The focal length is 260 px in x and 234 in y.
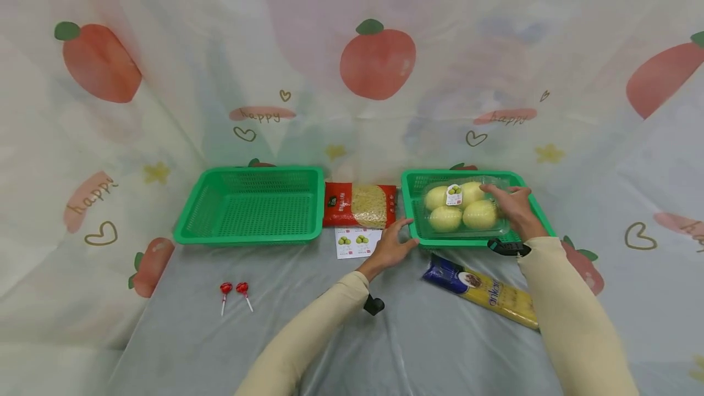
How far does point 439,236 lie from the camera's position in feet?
2.245

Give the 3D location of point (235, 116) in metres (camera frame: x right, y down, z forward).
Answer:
(-0.276, -0.216, 0.617)

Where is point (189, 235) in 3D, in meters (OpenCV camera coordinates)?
(-0.393, 0.105, 0.624)

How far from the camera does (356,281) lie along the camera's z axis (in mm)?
455

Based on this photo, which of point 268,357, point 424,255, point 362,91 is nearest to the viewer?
point 268,357

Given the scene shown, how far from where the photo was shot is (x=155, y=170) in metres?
0.643

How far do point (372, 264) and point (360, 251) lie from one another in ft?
0.608

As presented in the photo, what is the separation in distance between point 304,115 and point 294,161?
187mm

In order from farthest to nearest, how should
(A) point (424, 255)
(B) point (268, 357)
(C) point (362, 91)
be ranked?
(A) point (424, 255) > (C) point (362, 91) > (B) point (268, 357)

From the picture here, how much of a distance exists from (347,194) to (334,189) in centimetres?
4.5

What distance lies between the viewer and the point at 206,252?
68.1cm

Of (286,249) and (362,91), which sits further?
(286,249)

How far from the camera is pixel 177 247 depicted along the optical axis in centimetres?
68.1

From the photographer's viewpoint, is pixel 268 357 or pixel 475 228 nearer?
pixel 268 357

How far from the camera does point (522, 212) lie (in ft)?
1.672

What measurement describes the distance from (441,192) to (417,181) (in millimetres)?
103

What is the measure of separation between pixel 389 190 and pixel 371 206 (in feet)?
0.295

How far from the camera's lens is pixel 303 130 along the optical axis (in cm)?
66.0

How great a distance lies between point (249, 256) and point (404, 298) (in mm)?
412

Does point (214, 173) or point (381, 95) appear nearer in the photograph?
point (381, 95)

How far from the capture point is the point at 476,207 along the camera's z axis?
584mm

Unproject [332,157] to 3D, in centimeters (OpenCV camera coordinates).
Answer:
(-4.9, -12.4, 72.8)

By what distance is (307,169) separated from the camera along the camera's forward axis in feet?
2.446
